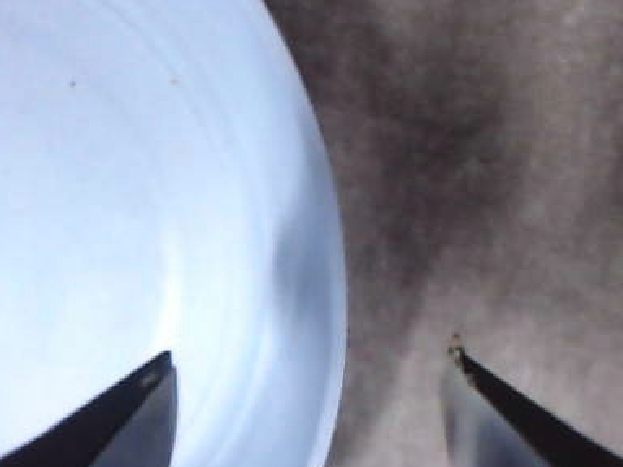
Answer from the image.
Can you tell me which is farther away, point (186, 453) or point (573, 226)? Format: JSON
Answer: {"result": "point (186, 453)"}
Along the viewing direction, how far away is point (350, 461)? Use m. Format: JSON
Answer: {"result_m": 0.163}
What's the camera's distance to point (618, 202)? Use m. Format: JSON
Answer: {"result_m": 0.141}
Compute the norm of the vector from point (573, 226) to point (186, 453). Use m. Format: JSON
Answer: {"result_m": 0.097}
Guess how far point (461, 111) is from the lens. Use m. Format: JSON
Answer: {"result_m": 0.145}
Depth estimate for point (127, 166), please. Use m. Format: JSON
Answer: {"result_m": 0.161}
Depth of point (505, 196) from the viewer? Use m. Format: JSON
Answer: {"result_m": 0.145}
